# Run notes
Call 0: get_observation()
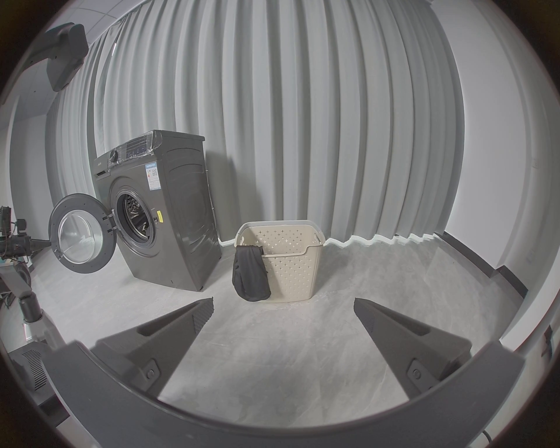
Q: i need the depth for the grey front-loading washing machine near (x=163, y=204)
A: ~21.2 inches
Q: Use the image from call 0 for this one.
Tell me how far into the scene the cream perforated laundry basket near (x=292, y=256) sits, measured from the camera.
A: ~23.8 inches
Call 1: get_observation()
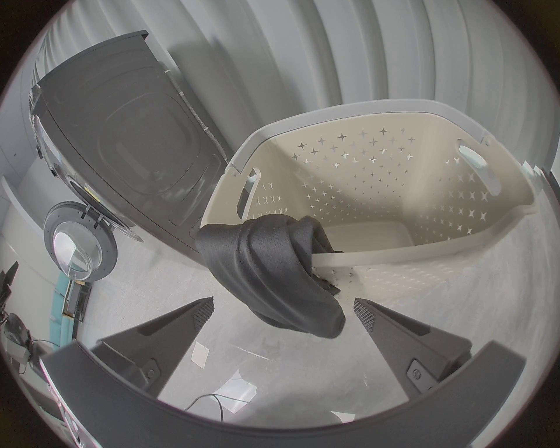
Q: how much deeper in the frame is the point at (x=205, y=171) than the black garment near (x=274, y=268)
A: ~14.7 inches
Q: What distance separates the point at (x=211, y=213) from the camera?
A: ~6.3 inches
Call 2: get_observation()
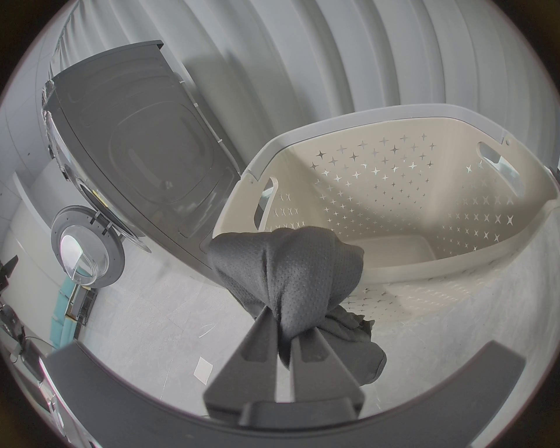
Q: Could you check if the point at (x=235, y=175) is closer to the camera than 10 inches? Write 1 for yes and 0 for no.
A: 0
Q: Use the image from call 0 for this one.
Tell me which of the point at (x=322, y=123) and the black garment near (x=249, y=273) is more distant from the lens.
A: The point at (x=322, y=123)
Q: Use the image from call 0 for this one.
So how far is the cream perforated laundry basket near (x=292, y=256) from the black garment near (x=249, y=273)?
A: ~7.2 inches
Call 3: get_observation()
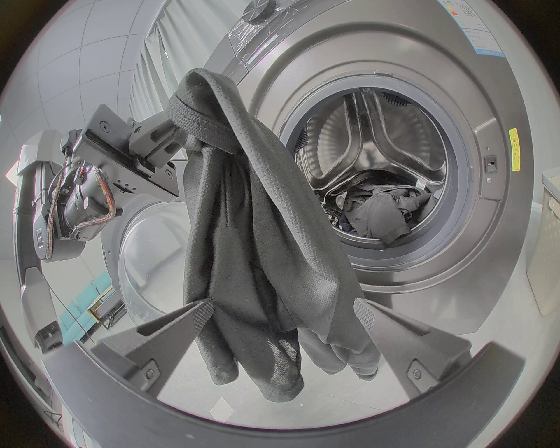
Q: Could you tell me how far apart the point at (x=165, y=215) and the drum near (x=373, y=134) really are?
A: ~21.9 inches
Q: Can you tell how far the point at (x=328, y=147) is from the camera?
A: ~18.5 inches
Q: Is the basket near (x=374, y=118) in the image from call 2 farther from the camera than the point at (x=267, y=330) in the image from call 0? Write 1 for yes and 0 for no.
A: 0
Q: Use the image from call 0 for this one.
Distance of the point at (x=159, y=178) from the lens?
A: ~19.4 inches
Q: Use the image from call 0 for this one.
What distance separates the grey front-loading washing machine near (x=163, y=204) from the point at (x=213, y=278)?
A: ~22.1 inches
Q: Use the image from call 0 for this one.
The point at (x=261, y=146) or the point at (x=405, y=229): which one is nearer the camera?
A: The point at (x=261, y=146)
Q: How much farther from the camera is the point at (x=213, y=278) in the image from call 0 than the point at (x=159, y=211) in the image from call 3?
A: 25.2 inches
